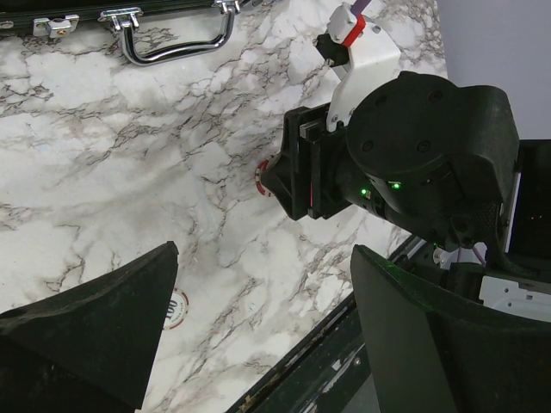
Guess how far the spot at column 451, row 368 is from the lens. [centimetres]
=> 6.4 cm.
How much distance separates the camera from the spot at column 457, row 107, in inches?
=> 5.9 in.
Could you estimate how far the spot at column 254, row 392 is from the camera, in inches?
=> 15.6 in.
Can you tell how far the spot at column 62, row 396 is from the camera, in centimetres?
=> 7.1 cm.
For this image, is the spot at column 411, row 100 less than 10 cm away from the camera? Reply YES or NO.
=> NO.
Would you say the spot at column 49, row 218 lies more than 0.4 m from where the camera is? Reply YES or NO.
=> NO.
